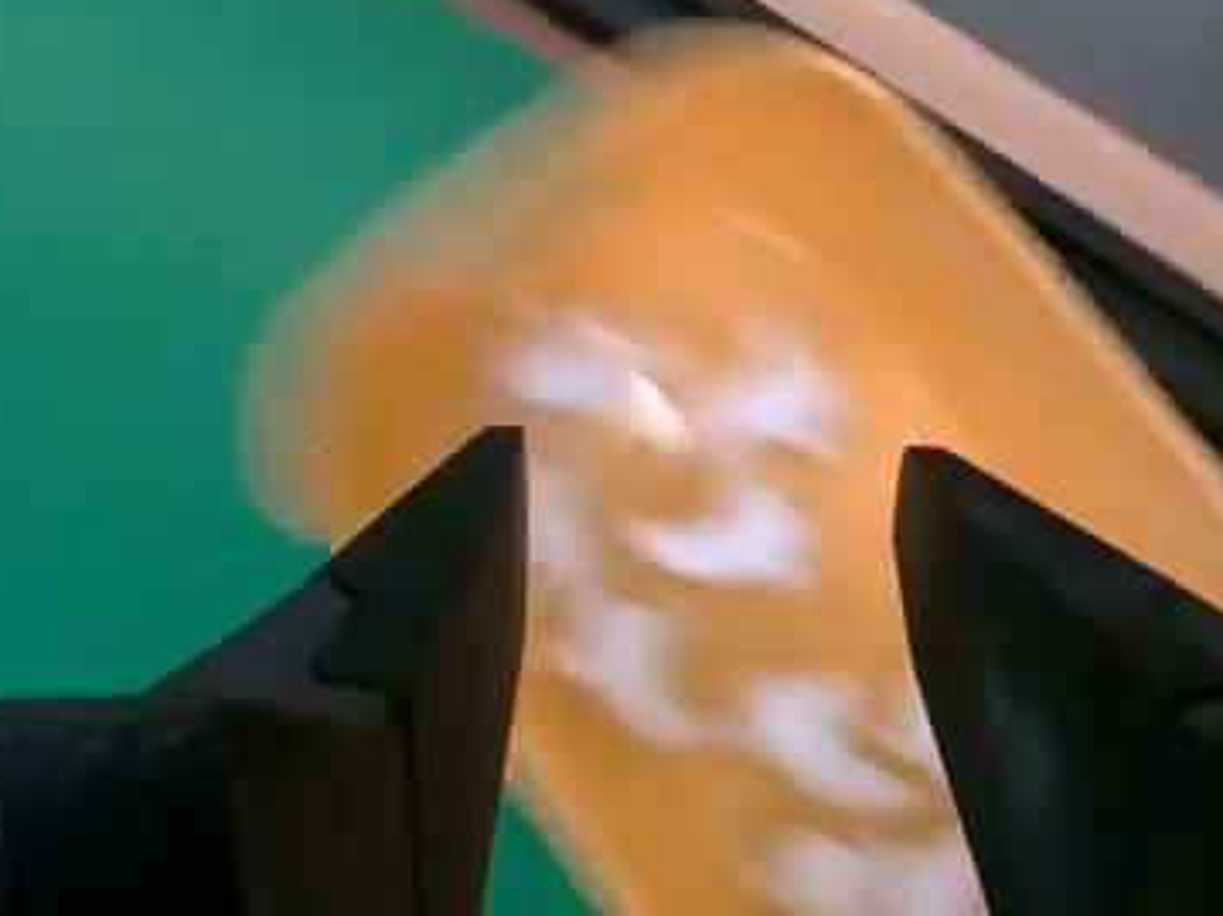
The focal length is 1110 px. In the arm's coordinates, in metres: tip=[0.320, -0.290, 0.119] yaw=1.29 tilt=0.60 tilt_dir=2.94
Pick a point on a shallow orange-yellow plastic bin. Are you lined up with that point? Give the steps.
Shallow orange-yellow plastic bin: pixel (713, 280)
Going straight down, the gripper lands at: (702, 529)
Error right in the image ≈ 0.002 m
Error up in the image ≈ 0.043 m
Image right, in the arm's axes = (cos(yaw), sin(yaw)) = (cos(1.29), sin(1.29)) = (0.277, 0.961)
Image up, in the arm's axes = (-sin(yaw), cos(yaw)) = (-0.961, 0.277)
Move = error right × image right + error up × image up = 0.002 × (0.277, 0.961) + 0.043 × (-0.961, 0.277) = (-0.041, 0.014) m
New position = tip + move = (0.320, -0.290) + (-0.041, 0.014) = (0.279, -0.276) m
Distance to move = √((-0.041)² + 0.014²) = 0.043 m
Lined up (within 0.02 m)? 0.043 ≥ 0.02, so no
